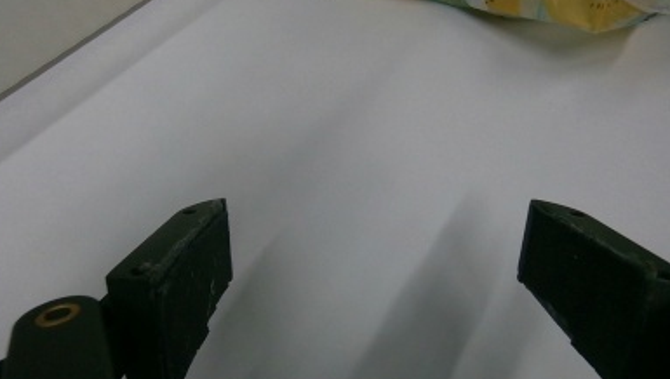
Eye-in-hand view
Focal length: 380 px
Depth estimate for the spot at (239, 273), please.

4.8 in.

I'd like to know which is nearer the camera: the spot at (275, 223) or the spot at (625, 115).

I'd say the spot at (275, 223).

Which is at a greater distance from the camera, the spot at (140, 364) or the spot at (597, 212)?

The spot at (597, 212) is further.

Looking at this photo, would you say the spot at (451, 14) is nearer to the camera than the spot at (58, 160)?

no

Say how far the spot at (140, 364) is from the spot at (625, 115).

Approximately 7.7 in.

